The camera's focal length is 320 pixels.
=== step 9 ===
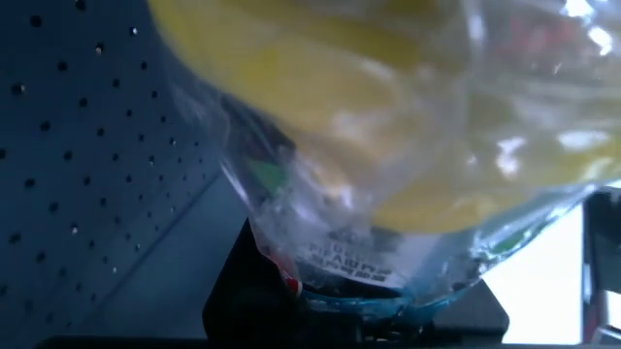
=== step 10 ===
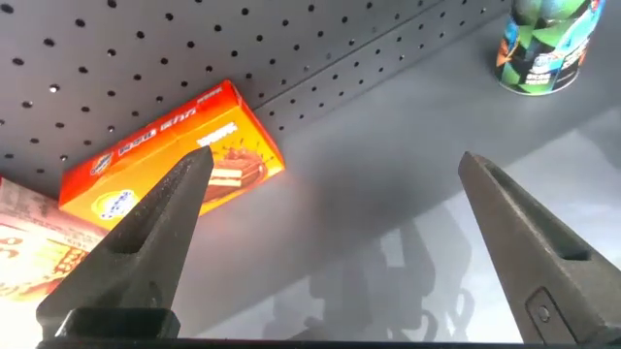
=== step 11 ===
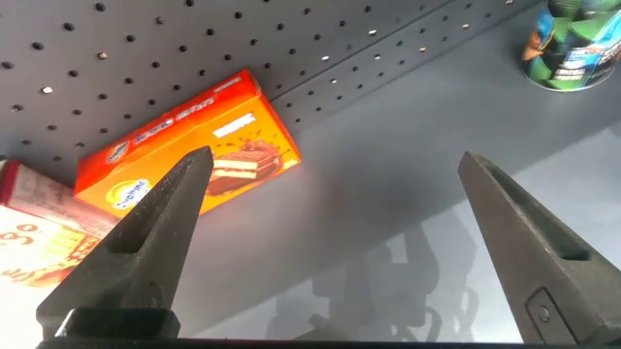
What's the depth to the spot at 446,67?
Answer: approx. 33.4 centimeters
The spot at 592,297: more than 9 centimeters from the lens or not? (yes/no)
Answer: no
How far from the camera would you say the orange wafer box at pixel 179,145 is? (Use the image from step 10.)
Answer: approx. 26.5 centimeters
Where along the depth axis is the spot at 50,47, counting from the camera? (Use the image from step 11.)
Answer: approx. 20.9 centimeters
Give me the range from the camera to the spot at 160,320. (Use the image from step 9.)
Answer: approx. 26.9 centimeters
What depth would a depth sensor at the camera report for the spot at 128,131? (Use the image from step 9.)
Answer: approx. 23.5 centimeters
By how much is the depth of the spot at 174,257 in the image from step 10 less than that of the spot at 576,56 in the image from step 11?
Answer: 15.0 centimeters
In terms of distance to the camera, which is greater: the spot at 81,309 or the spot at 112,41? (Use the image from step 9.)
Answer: the spot at 81,309
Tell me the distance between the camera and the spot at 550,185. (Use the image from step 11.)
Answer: approx. 24.5 centimeters
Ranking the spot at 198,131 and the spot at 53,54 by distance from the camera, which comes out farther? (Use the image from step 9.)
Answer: the spot at 198,131
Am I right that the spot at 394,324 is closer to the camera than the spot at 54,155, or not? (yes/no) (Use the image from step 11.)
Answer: yes
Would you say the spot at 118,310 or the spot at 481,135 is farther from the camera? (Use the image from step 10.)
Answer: the spot at 481,135
